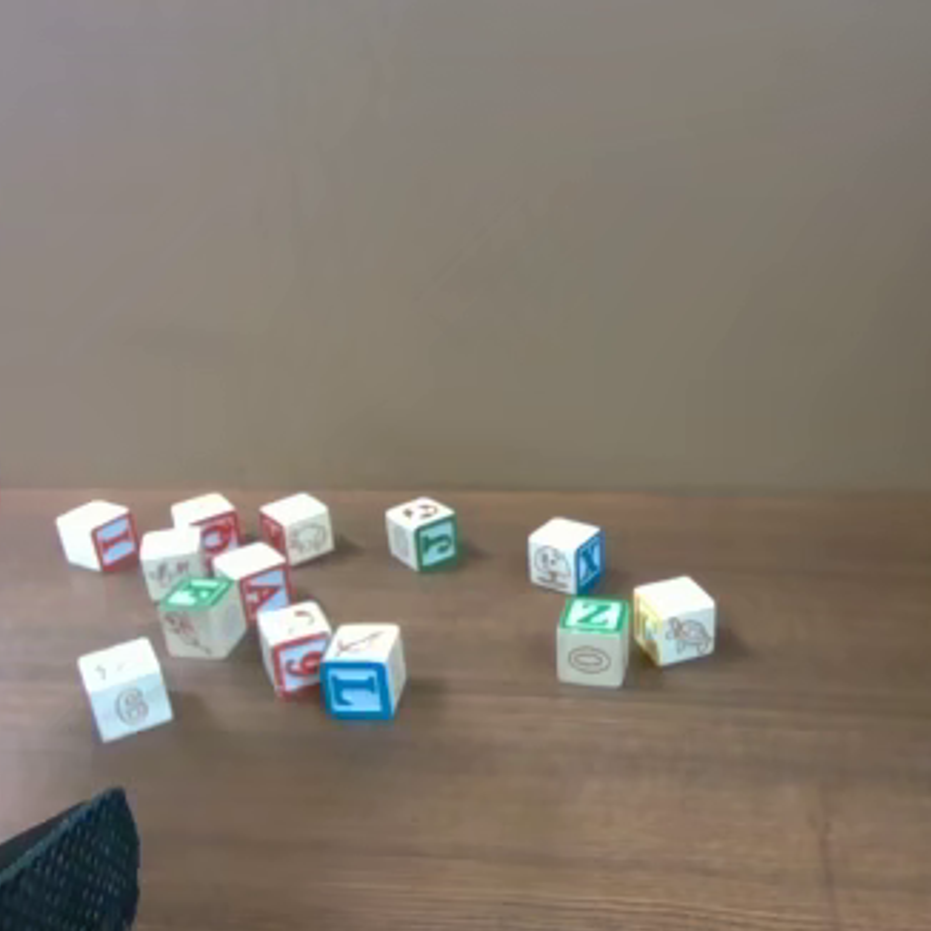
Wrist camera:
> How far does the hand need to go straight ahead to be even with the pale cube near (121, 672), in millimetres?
262 millimetres
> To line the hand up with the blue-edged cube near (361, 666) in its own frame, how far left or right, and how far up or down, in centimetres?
left by 10.1 centimetres and down by 16.1 centimetres
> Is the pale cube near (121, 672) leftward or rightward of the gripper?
left
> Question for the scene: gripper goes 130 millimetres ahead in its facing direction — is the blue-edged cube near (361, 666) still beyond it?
yep
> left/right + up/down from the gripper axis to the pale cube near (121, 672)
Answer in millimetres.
left by 203 millimetres and down by 159 millimetres
